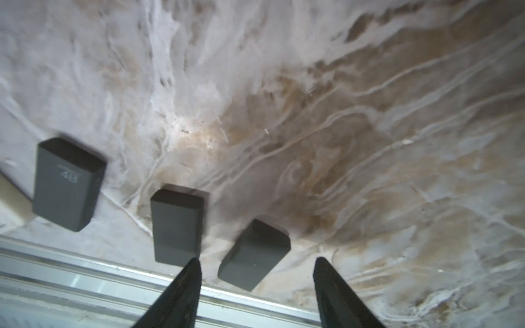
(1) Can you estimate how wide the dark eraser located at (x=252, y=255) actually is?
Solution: 1.0 in
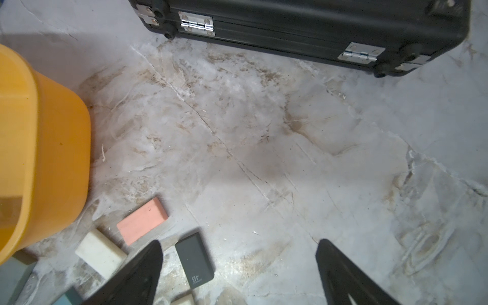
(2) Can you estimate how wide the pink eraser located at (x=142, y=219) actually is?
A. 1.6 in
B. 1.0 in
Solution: B
